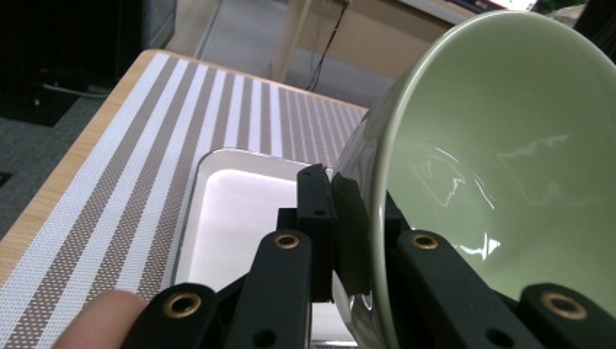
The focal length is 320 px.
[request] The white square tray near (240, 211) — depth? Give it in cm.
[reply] 23.9 cm from the camera.
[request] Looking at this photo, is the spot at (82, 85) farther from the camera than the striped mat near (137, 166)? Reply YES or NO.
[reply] YES
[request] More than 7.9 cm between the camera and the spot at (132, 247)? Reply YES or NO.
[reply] YES
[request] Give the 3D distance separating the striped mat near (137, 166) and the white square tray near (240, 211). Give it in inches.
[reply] It comes to 3.3 in.
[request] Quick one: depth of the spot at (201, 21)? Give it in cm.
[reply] It's about 216.2 cm away.
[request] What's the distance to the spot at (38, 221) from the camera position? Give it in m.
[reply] I'd say 0.182 m.
